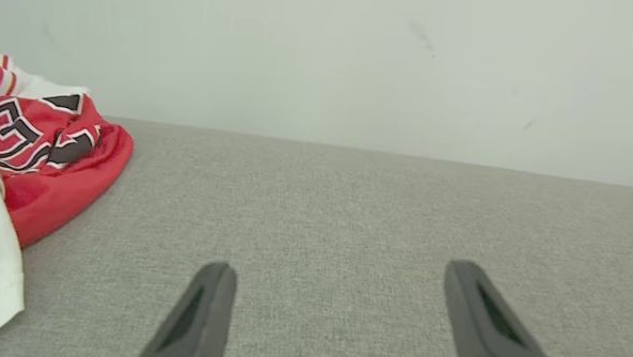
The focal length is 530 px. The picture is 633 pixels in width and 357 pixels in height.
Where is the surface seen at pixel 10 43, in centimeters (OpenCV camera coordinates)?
(-35.4, -15.5, 61.2)

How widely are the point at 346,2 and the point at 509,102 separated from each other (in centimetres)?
22.9

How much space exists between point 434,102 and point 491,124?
78 millimetres

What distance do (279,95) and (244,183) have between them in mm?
285

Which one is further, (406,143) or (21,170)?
(406,143)

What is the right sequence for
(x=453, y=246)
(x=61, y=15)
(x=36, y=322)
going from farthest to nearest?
1. (x=61, y=15)
2. (x=453, y=246)
3. (x=36, y=322)

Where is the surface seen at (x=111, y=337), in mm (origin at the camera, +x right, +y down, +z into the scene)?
(-91, 70, 231)

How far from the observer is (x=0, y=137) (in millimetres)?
340

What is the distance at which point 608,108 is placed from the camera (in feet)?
2.103

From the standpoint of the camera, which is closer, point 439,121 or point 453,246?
point 453,246

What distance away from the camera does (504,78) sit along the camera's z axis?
0.625m

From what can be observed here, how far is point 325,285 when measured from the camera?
276mm

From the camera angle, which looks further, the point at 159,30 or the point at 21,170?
the point at 159,30

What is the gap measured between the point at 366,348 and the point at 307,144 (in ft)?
0.800

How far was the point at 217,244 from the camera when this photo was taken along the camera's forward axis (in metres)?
0.296

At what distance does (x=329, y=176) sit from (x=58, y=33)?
40.4cm

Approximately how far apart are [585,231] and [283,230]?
0.710 ft

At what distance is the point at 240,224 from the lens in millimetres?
317

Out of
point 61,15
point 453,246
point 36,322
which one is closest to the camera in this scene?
point 36,322

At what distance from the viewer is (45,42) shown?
2.005ft

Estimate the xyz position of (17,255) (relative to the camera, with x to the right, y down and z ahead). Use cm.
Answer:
(-13.8, 3.6, 24.2)

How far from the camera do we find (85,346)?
22.5 cm

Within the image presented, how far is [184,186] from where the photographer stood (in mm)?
354
